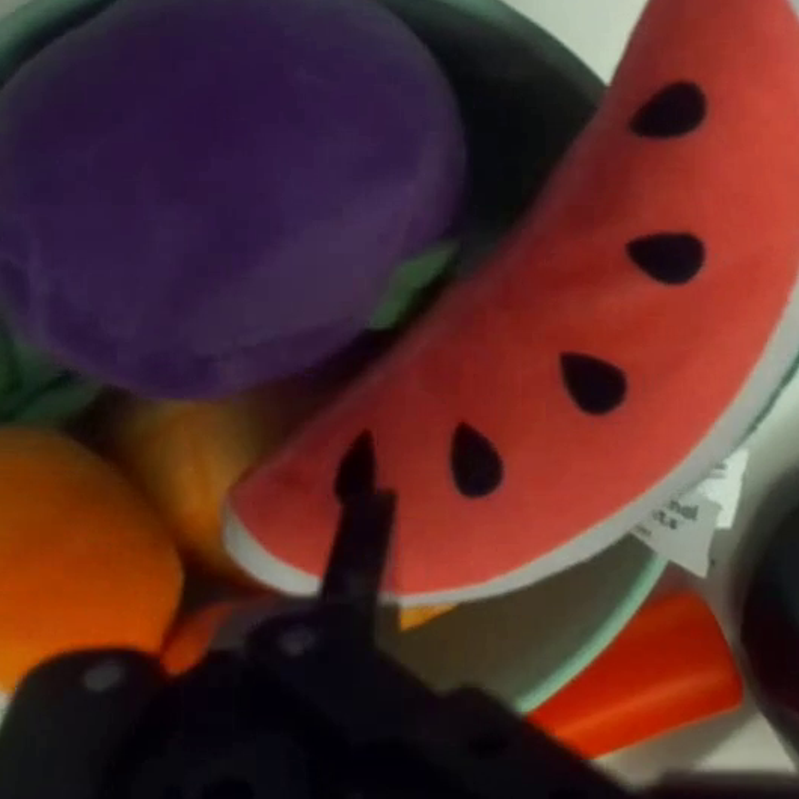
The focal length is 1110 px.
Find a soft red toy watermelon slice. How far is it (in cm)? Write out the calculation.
Location: (624, 309)
Edges: (516, 228), (756, 424)
Size in pixels = sqrt((756 - 516)^2 + (424 - 228)^2) = 310 px
Physical size ≈ 4.7 cm
Depth = focal length * physical size / size in pixels = 1110 * 4.7 / 310 = 16.8 cm
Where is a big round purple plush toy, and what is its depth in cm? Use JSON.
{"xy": [210, 174], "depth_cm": 15.1}
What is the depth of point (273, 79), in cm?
15.5
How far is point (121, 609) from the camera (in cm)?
19.0
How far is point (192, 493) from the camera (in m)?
0.20
